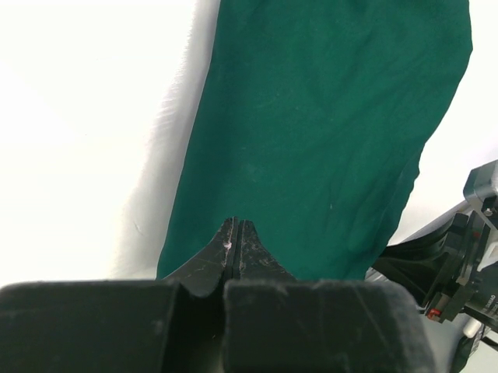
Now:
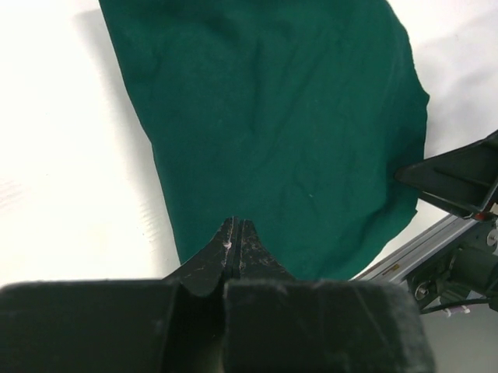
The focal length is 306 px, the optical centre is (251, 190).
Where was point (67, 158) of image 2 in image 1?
[112, 118]
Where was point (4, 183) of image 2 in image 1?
[33, 138]
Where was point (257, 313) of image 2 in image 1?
on the gripper
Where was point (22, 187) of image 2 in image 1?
[54, 146]
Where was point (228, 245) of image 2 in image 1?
on the gripper
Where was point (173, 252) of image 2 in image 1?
hidden
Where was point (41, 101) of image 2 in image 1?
[94, 42]
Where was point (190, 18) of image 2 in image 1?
out of view
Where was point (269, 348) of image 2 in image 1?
on the gripper
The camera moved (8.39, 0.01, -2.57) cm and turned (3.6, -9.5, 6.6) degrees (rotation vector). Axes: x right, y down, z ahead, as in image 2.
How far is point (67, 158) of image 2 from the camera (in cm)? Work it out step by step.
Match in image 1: (112, 118)
Lens distortion: small
With the camera's turn undone = (112, 118) rotated by (-3.6, 9.5, -6.6) degrees = (165, 154)
Disparity in x = 165 - 67 = 98 px
Pixels from centre = 165 - 251 = -86 px
Depth = (focal length · move right - pixels from centre · move ahead) / disparity = (306 · 8.39 - (-86) · (-2.57)) / 98 = (2567.34 - 221.02) / 98 = 2346.32 / 98 = 23.9 cm
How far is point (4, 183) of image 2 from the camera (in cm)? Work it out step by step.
Match in image 1: (33, 138)
Lens distortion: small
With the camera's turn undone = (33, 138) rotated by (-3.6, 9.5, -6.6) degrees = (100, 182)
Disparity in x = 100 - 4 = 96 px
Pixels from centre = 100 - 251 = -151 px
Depth = (focal length · move right - pixels from centre · move ahead) / disparity = (306 · 8.39 - (-151) · (-2.57)) / 96 = (2567.34 - 388.07) / 96 = 2179.27 / 96 = 22.7 cm
